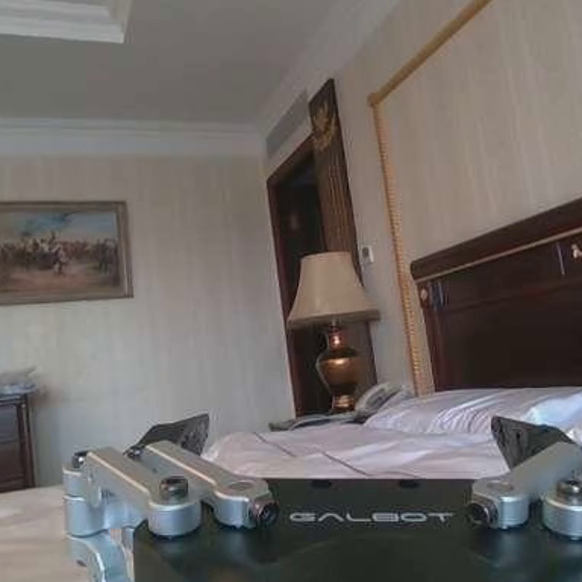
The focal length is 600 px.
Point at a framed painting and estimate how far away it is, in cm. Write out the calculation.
Pixel: (50, 252)
Endpoints: (53, 202), (59, 300)
Apparent span = √((59 − 53)² + (300 − 202)²) = 98 px
Actual span ≈ 60.4 cm
Distance = focal length × actual span ÷ apparent span = 600 × 60.4 ÷ 98 = 369.8 cm
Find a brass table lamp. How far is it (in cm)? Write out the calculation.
Pixel: (331, 297)
Endpoints: (304, 258), (360, 376)
Apparent span = √((360 − 304)² + (376 − 258)²) = 131 px
Actual span ≈ 60.2 cm
Distance = focal length × actual span ÷ apparent span = 600 × 60.2 ÷ 131 = 275.7 cm
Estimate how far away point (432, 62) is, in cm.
229.0
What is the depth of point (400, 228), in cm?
260.2
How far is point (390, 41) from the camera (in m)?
2.56
